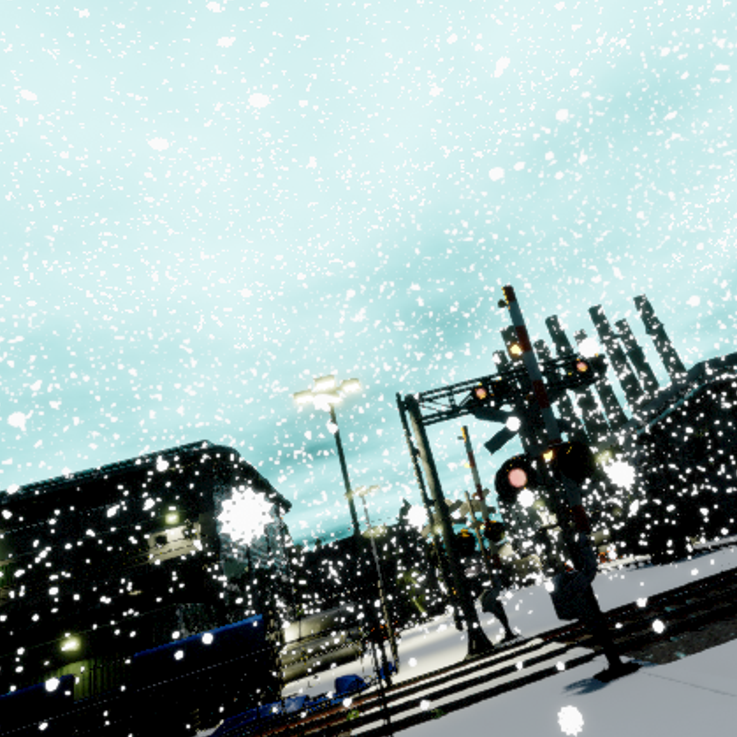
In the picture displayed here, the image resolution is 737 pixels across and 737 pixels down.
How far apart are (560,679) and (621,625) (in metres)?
4.72

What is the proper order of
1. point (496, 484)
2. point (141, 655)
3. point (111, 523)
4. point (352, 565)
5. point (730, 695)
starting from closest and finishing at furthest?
point (730, 695), point (496, 484), point (141, 655), point (111, 523), point (352, 565)

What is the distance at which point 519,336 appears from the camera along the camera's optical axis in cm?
1178

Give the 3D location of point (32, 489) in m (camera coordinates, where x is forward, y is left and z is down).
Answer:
(37.34, 19.54, 6.96)

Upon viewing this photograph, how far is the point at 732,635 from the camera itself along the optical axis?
1029 cm

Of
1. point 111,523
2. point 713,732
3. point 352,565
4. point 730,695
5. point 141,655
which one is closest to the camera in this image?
point 713,732

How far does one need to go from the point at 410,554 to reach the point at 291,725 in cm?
6383

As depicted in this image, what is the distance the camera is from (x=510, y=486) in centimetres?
1042

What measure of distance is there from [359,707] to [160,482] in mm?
26424

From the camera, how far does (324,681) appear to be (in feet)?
104

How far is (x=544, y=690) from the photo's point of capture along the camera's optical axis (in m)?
10.2

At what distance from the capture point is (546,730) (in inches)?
305

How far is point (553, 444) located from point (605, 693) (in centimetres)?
410

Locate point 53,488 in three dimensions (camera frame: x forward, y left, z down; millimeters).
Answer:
(37057, 18242, 6846)

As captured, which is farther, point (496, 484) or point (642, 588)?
point (642, 588)

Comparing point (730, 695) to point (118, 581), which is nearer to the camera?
point (730, 695)

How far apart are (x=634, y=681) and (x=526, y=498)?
7.40 m

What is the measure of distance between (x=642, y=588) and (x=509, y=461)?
760 inches

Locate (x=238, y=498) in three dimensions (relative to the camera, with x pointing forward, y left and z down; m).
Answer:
(2.03, 0.42, 0.43)

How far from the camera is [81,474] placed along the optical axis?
38.9 metres

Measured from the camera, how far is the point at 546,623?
79.4 ft

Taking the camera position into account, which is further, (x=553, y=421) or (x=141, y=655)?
(x=141, y=655)

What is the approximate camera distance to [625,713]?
7228 millimetres
